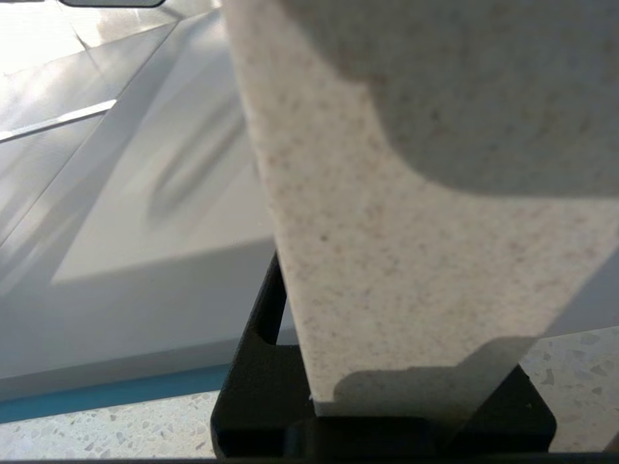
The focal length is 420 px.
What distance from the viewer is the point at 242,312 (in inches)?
7.60

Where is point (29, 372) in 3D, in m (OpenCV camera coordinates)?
(-0.138, 0.069, 0.202)

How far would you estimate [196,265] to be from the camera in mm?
225

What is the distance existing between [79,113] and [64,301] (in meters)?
0.330

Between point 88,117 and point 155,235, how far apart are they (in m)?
0.294

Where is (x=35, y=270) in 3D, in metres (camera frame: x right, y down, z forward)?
(-0.177, 0.025, 0.266)

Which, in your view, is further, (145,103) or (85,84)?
(85,84)

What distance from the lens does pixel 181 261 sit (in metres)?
0.232

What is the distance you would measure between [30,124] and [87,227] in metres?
0.325

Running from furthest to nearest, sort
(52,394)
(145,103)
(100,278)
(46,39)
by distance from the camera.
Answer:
(46,39) → (145,103) → (100,278) → (52,394)

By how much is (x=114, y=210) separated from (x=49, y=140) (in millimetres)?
220

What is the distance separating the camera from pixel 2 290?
0.851 ft

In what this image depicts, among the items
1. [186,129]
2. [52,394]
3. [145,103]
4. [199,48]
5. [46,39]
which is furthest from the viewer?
[46,39]

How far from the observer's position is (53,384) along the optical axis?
19.5 cm

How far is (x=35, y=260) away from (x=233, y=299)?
165 mm

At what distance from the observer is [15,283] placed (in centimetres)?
26.1

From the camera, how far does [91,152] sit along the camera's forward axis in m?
0.384

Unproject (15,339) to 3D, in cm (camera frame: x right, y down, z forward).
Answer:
(-15.9, 5.8, 22.2)

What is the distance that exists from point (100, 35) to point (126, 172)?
0.586m

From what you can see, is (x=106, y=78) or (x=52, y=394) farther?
(x=106, y=78)

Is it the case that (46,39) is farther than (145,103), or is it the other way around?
(46,39)

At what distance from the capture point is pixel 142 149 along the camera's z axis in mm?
356

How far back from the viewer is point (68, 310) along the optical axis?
0.228m
